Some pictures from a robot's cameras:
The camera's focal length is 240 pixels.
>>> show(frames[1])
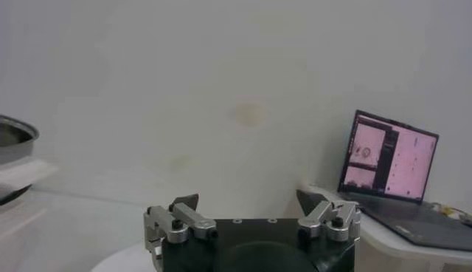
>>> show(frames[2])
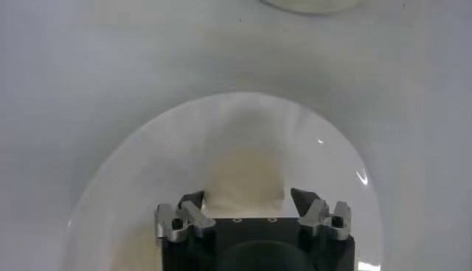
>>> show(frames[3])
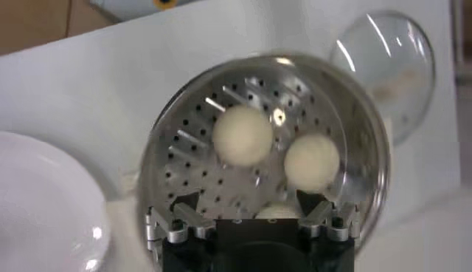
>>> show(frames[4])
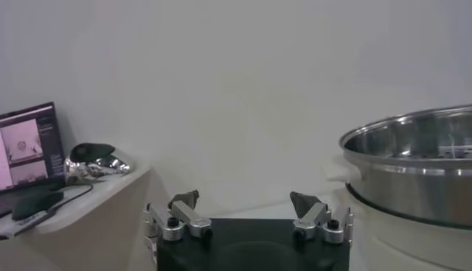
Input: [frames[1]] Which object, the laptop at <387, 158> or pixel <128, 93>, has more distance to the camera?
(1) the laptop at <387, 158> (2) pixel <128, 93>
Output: 1
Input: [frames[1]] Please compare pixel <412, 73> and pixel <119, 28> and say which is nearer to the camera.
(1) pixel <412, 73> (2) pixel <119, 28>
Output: 2
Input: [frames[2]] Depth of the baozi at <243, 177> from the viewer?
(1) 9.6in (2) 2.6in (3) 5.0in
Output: 1
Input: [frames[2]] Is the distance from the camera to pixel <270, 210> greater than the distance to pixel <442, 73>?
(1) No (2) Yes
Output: 1
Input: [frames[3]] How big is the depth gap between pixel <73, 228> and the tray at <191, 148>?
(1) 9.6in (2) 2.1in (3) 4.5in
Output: 3
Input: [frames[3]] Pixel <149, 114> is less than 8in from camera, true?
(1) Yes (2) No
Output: 2
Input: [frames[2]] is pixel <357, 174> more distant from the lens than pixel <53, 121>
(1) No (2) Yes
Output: 2
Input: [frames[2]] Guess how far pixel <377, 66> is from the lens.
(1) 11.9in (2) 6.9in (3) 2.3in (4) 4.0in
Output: 1
